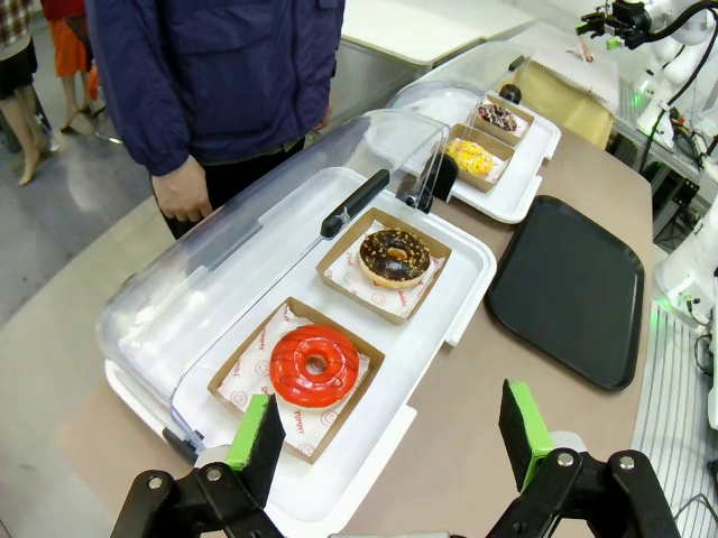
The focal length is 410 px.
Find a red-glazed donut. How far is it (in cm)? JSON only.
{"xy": [305, 387], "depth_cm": 39.4}
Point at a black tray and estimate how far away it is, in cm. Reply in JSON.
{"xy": [567, 288], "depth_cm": 58.5}
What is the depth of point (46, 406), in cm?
112.3
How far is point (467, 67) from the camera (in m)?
0.882
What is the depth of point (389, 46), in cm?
107.1
